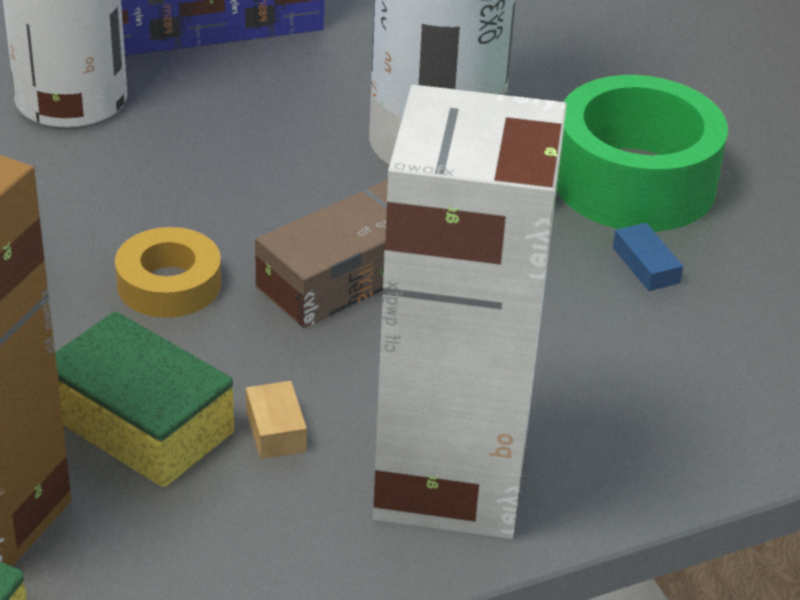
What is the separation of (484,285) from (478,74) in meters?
0.33

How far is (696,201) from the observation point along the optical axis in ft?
3.60

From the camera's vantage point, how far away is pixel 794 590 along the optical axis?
1826mm

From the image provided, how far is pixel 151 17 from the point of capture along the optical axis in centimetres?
121.5

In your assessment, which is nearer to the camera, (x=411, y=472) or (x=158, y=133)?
(x=411, y=472)

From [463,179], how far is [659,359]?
0.29m

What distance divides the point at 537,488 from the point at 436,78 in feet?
0.95

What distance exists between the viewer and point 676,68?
1.25 metres

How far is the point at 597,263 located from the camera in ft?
3.51

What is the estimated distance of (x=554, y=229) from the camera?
1.09 m

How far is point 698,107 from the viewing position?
1.12m

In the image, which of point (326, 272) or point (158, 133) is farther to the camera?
point (158, 133)

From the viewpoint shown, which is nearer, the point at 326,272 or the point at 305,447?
the point at 305,447

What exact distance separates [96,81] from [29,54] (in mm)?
46

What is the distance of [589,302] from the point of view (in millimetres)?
1042

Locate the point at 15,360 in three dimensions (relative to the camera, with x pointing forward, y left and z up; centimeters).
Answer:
(80.6, 17.5, -2.8)

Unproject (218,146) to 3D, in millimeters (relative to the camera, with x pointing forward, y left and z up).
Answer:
(1149, 118, 100)
